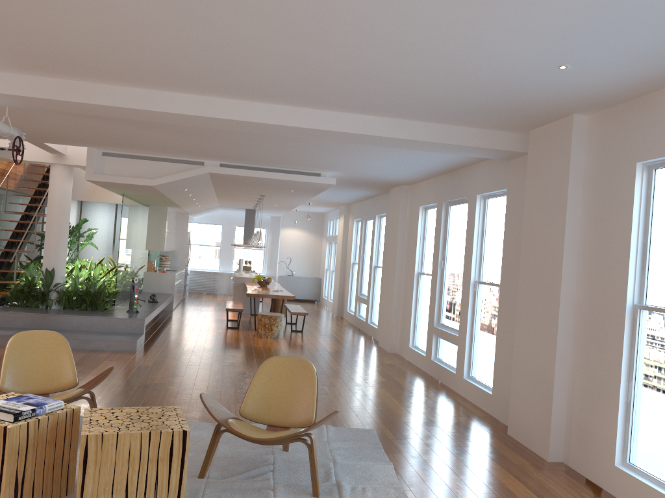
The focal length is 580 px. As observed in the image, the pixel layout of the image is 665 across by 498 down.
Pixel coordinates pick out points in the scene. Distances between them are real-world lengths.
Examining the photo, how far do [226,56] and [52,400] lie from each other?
7.89 feet

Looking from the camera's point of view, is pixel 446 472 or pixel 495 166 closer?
pixel 446 472

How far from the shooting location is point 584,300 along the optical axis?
451 centimetres

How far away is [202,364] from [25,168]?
6.87 meters

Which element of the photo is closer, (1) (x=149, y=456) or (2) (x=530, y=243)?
(1) (x=149, y=456)

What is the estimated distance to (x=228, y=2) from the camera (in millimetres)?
2988

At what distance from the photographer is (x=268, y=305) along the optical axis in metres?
15.3

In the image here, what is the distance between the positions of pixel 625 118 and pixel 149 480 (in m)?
3.96

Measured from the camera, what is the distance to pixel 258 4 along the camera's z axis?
9.77 ft

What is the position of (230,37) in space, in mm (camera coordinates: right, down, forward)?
(-620, -1282, 3494)

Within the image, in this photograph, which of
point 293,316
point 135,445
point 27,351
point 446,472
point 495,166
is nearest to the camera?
point 135,445

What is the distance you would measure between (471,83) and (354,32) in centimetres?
114

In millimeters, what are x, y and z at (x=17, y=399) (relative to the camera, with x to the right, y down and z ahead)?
(-1810, 865, 3313)

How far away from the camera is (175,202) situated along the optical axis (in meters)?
11.1

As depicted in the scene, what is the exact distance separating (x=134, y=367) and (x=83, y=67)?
375cm

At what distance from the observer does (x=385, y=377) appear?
7371mm

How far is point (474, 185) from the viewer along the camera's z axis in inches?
266

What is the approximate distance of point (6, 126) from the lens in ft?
16.7

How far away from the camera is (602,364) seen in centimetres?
423

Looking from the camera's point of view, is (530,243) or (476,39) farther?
(530,243)

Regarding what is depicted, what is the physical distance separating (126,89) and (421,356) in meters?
5.29

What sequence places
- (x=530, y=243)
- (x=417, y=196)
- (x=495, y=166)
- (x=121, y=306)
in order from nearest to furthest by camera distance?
(x=530, y=243)
(x=495, y=166)
(x=417, y=196)
(x=121, y=306)

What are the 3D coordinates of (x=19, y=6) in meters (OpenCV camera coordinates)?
(-1.76, -1.37, 3.24)
